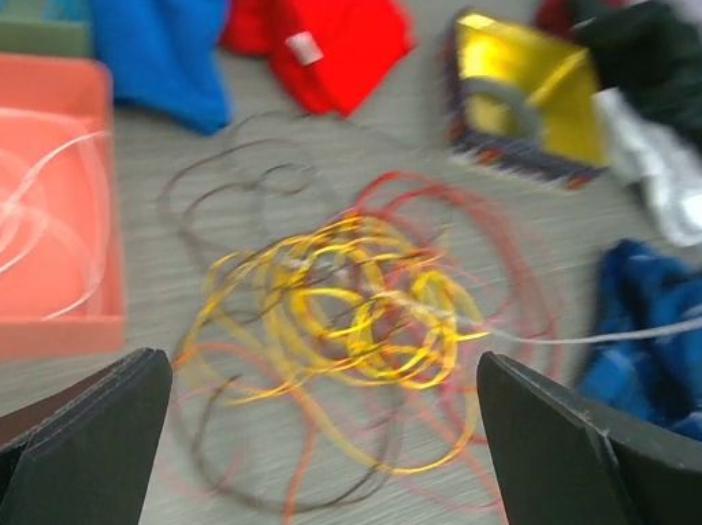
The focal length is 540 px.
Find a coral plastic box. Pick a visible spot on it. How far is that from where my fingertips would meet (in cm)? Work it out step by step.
Where the fingertips would meet: pixel (323, 368), depth: about 14.9 cm
Coral plastic box: pixel (22, 107), depth: about 39.4 cm
Forward = object depth - fingertip depth = 39.4 - 14.9 = 24.5 cm
Right of the fingertips: about -22.8 cm
Down from the fingertips: about -16.3 cm
Total distance = sqrt(forward^2 + right^2 + down^2) = sqrt(24.5^2 + (-22.8)^2 + (-16.3)^2) = 37.2 cm
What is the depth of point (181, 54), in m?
0.42
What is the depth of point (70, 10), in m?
0.41
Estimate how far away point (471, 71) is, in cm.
60.9
